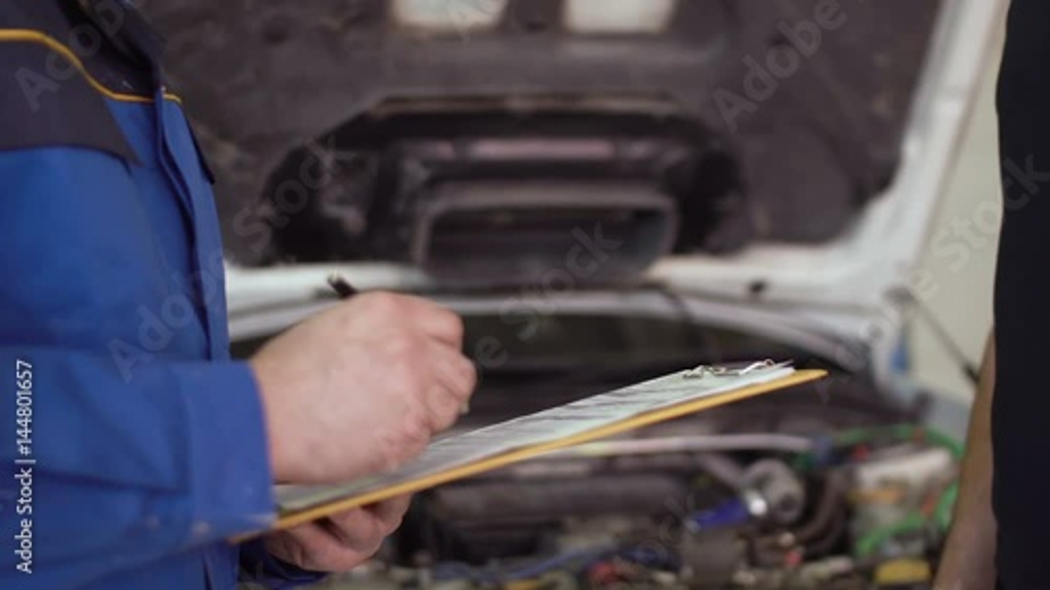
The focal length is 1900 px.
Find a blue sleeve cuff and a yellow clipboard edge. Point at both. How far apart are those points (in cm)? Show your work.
Blue sleeve cuff: pixel (227, 452), depth ≈ 92.5 cm
Yellow clipboard edge: pixel (538, 450), depth ≈ 94.8 cm
Gap in the image plane ≈ 15.2 cm
Depth gap = 94.8 - 92.5 = 2.3 cm
Straight-line distance = √(gap in the image plane² + depth gap²) = √(15.2² + 2.3²) = 15.4 cm
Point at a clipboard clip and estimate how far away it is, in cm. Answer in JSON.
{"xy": [731, 370], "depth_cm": 104.9}
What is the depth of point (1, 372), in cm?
92.2
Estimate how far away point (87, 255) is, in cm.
98.2
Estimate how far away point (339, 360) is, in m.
0.966
